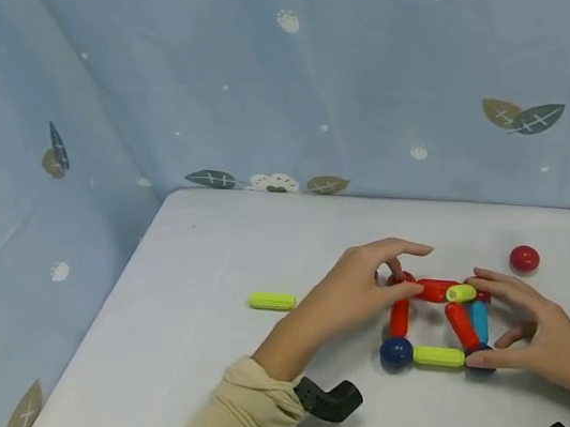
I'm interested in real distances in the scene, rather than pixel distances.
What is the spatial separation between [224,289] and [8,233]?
0.775 feet

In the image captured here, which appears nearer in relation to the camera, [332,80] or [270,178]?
[332,80]

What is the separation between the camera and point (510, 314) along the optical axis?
0.547 meters

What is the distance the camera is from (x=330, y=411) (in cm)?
46.0

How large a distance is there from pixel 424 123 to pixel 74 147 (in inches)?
15.98

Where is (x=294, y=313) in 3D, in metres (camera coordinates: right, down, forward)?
(0.011, 0.101, 0.486)

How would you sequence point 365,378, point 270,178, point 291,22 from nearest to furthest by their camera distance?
1. point 291,22
2. point 365,378
3. point 270,178

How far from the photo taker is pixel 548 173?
0.572 metres

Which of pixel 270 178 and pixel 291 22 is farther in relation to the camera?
pixel 270 178

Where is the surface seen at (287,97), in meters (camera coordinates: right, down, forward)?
(0.002, -0.147, 0.563)

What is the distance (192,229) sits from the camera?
70.7cm

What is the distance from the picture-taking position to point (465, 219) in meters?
0.646

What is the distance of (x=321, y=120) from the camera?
1.893ft

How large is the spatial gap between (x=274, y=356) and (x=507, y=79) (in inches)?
14.34

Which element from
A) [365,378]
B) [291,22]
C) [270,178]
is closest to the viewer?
[291,22]

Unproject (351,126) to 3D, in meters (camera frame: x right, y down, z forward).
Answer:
(0.077, -0.114, 0.574)

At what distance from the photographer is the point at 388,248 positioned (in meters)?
0.502

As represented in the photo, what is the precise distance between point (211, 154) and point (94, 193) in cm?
14.7

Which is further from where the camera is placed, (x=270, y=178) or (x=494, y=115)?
(x=270, y=178)

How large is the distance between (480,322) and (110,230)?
467 mm

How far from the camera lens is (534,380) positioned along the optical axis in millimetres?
501

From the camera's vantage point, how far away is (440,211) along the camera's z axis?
0.666 meters

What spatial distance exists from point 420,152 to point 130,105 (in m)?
0.362
